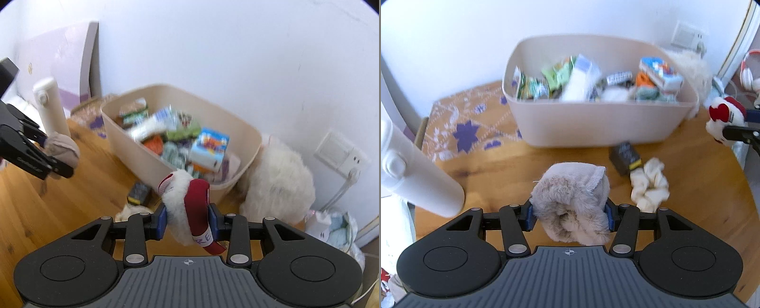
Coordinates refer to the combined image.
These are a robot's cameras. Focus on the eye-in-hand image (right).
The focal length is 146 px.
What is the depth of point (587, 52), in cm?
25.1
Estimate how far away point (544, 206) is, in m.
0.11
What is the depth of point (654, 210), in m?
0.18
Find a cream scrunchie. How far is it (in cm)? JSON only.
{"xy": [650, 187], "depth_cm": 20.1}
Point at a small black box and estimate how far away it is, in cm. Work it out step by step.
Position in the image: (625, 157)
Endpoints: (616, 145), (633, 171)
Apparent span = sqrt((633 - 616)**2 + (171 - 145)**2) = 31 px
Real span ~ 4.9 cm
Distance = focal length * real span / apparent span = 146 * 4.9 / 31 = 23.1 cm
